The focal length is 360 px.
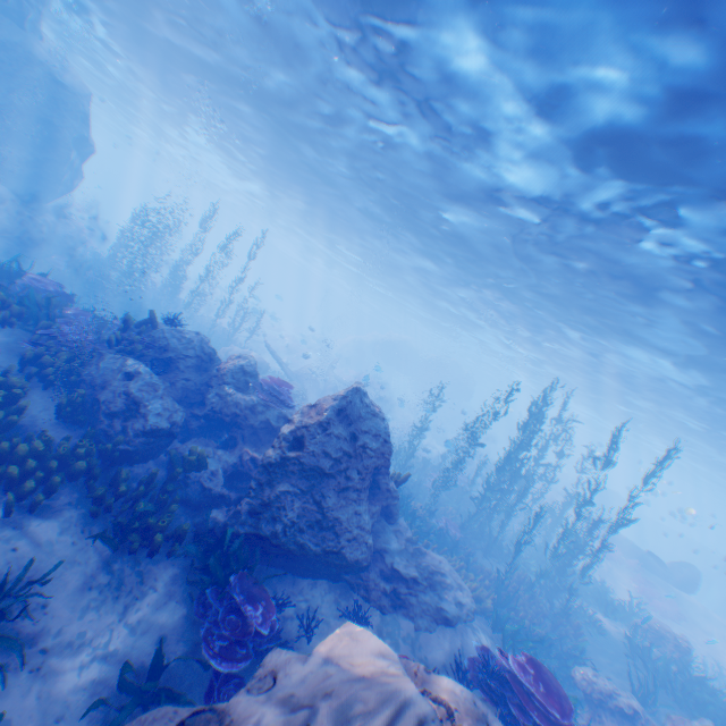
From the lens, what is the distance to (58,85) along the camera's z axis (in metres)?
17.7

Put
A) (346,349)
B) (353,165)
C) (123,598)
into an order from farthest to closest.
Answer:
(346,349)
(353,165)
(123,598)

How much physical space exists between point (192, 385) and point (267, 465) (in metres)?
4.38

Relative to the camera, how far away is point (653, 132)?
308 inches

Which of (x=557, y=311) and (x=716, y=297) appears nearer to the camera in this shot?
(x=716, y=297)

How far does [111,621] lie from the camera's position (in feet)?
18.8

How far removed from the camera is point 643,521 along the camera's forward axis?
157 ft

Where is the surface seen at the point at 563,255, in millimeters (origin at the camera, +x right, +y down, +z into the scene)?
(7985, -4275, 14477)

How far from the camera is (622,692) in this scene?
10.2 m

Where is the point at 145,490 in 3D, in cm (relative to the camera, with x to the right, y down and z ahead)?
(-445, 261, 743)

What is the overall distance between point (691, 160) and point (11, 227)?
1020 inches

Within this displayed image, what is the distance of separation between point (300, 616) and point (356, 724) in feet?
13.8

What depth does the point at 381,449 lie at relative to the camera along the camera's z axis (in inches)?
315

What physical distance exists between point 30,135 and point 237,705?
26216mm

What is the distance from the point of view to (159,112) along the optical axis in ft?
89.8

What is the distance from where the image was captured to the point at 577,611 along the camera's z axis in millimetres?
15367

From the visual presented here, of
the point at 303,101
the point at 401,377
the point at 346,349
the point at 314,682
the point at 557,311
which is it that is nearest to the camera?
the point at 314,682

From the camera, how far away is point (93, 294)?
19.6m

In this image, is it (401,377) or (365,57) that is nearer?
(365,57)

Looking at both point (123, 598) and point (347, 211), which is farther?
point (347, 211)

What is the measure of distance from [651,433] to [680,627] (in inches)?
785

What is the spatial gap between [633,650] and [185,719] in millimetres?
16920

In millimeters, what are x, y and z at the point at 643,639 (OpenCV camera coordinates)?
(11281, 11099, 14586)
